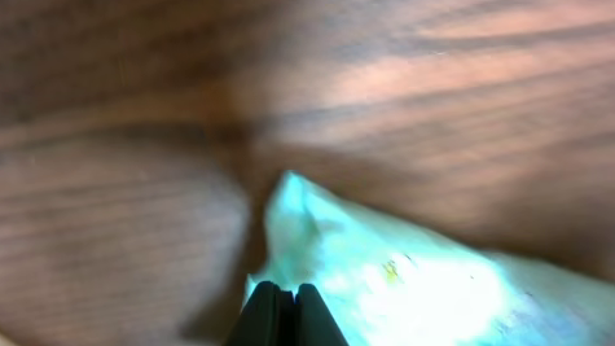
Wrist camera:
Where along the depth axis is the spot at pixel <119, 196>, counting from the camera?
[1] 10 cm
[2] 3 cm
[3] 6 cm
1
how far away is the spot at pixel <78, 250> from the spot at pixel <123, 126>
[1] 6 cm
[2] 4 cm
2
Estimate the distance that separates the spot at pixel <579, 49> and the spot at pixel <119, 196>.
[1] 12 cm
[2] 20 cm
1
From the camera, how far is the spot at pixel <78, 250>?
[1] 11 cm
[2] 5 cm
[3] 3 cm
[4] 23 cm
1
